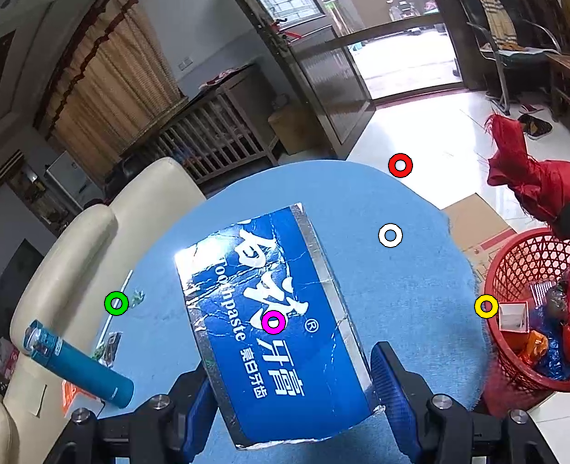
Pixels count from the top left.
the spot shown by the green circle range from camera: 70.4 centimeters
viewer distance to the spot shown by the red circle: 152.6 centimeters
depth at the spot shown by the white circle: 37.4 centimeters
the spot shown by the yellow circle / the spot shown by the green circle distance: 86.6 centimeters
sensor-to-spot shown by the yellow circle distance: 25.9 centimeters
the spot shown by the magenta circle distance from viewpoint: 8.8 centimeters
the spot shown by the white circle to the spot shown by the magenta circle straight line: 32.4 centimeters
